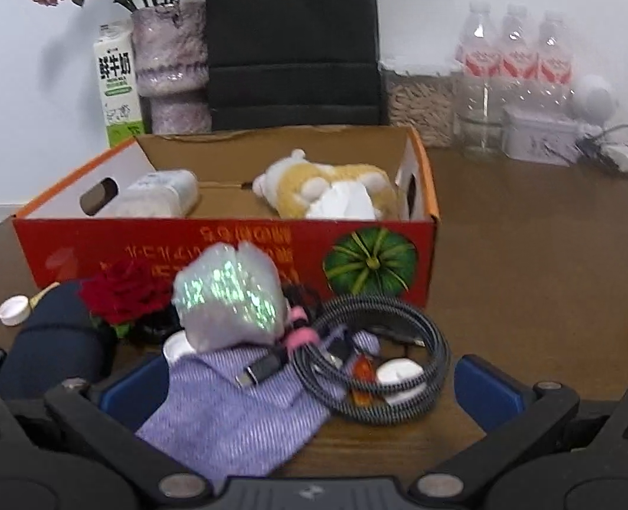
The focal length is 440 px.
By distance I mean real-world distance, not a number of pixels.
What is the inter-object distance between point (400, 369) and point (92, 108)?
0.852 meters

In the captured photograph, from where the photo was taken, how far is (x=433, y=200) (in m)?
0.273

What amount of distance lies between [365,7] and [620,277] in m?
0.453

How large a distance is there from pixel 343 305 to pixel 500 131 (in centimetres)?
43.4

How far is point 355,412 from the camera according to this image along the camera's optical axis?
0.206 metres

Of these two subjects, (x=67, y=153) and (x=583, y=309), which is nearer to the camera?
(x=583, y=309)

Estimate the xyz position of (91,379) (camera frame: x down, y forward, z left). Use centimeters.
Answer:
(7.0, 21.7, 12.4)

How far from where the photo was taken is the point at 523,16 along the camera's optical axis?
55.4 centimetres

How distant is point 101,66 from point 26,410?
2.426 feet

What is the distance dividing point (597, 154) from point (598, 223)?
246 mm

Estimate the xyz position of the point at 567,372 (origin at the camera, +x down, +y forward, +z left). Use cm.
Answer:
(7.2, 23.0, -15.5)

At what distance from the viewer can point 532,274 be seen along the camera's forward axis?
32.2 cm

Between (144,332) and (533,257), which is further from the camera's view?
(533,257)

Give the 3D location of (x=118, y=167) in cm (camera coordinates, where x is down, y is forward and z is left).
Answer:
(-9.7, 44.9, 21.7)

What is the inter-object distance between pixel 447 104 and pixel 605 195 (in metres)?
0.253

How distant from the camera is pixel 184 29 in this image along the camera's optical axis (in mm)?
590

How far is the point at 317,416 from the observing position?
0.213 metres

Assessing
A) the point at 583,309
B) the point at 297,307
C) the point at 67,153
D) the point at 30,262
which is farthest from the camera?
the point at 67,153

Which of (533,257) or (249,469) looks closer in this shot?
(249,469)

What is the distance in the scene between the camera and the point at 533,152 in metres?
0.553

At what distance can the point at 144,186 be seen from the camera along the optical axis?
405 millimetres

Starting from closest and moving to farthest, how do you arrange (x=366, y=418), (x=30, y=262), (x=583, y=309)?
(x=366, y=418)
(x=583, y=309)
(x=30, y=262)

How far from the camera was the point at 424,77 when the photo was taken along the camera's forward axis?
56.3 cm
